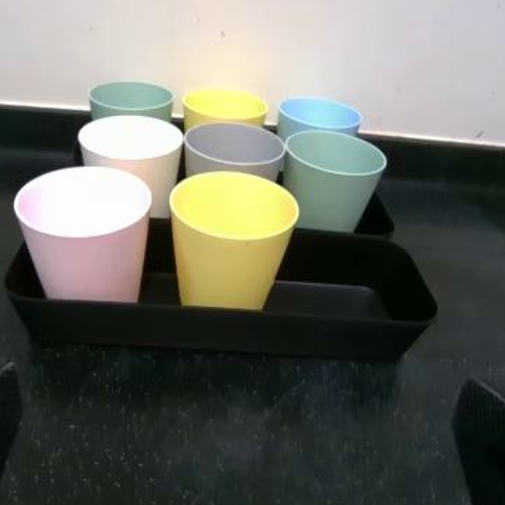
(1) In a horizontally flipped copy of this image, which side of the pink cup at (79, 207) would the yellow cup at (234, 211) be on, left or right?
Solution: left
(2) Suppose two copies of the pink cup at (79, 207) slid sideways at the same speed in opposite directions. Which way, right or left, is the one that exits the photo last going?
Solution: right
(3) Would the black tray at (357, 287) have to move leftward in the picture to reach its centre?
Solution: yes
